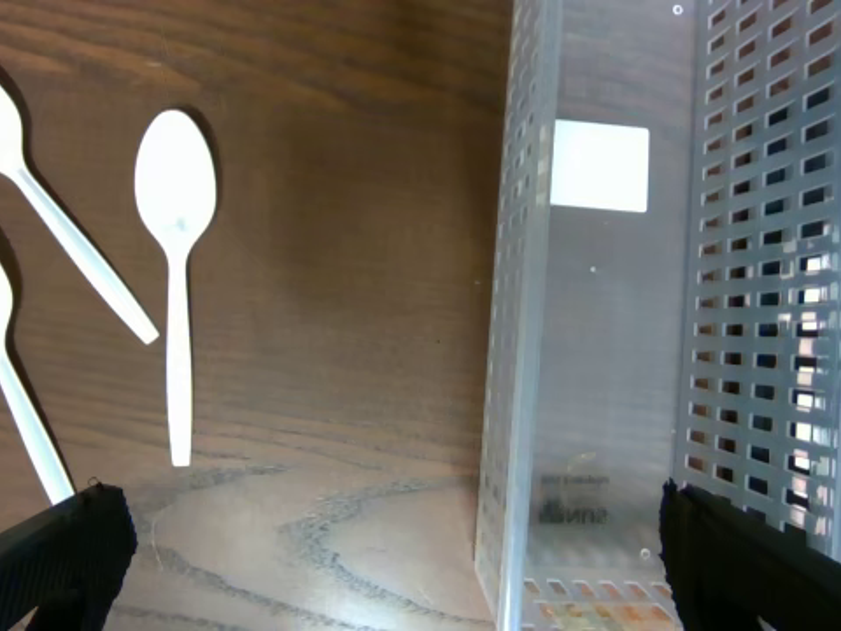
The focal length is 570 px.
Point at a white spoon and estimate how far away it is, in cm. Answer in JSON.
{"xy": [177, 190], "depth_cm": 27.7}
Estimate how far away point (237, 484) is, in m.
0.280
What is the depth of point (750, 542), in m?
0.072
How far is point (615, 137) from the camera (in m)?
0.303
